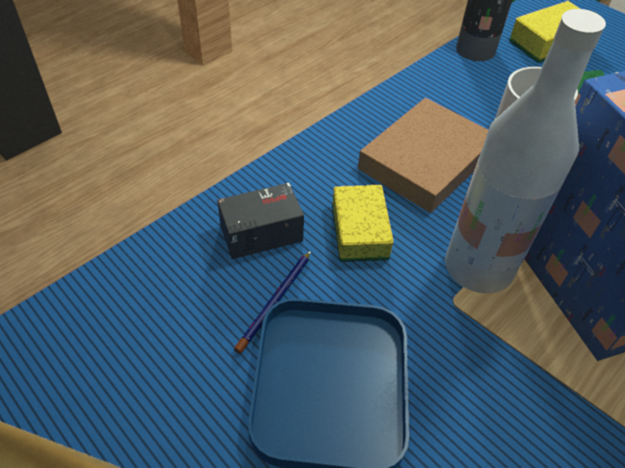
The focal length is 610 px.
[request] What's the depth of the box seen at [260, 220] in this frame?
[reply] Approx. 660 millimeters.
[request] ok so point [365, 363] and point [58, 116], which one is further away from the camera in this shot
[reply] Point [58, 116].
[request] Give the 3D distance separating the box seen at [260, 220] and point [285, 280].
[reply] Approx. 70 millimeters.
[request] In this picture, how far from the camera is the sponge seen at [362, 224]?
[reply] Approx. 680 millimeters.
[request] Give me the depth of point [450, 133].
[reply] Approx. 782 millimeters.
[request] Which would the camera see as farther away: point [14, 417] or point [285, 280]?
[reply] Point [285, 280].
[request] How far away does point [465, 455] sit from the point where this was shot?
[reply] Approx. 557 millimeters.
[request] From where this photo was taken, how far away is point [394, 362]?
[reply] Approx. 608 millimeters.
